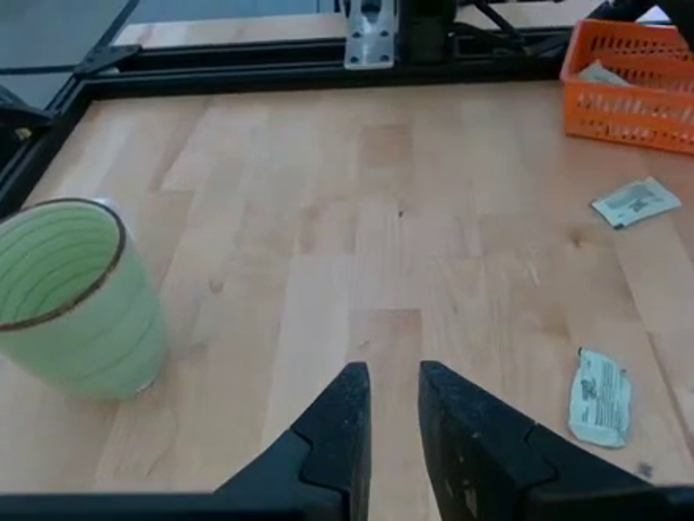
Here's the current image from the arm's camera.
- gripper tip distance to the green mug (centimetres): 26.2
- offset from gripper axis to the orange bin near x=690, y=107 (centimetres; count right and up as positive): 25.2, 5.4
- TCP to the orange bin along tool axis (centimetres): 31.1
